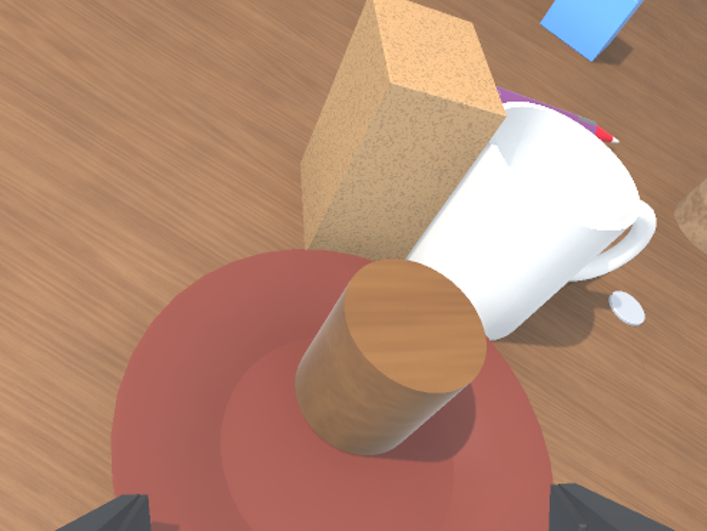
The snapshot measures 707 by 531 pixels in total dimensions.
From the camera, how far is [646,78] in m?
0.562

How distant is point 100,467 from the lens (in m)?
0.183

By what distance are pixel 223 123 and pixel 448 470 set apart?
201mm

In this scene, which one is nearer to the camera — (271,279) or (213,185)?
(271,279)

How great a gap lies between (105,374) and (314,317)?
8.2cm

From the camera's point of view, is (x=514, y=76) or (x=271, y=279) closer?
(x=271, y=279)

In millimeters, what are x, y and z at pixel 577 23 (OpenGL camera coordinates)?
(196, 211, -525)

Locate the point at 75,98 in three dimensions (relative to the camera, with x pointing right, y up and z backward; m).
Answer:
(-0.130, 0.078, -0.276)

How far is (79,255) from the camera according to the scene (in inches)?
8.92

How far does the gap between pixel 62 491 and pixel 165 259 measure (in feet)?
0.319

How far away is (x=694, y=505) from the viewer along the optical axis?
26.5cm

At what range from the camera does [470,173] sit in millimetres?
238

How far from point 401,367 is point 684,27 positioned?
0.716 meters

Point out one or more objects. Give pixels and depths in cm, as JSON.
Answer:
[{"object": "mug", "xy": [523, 231], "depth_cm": 22.5}, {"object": "plate", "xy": [311, 503], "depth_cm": 19.7}, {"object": "coin", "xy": [627, 308], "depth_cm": 33.3}, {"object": "cylinder", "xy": [388, 357], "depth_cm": 17.7}, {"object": "box", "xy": [397, 129], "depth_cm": 21.6}]

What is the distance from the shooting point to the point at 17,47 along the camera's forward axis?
28.2 centimetres

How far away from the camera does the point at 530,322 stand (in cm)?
29.8

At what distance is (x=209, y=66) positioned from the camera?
0.328 metres
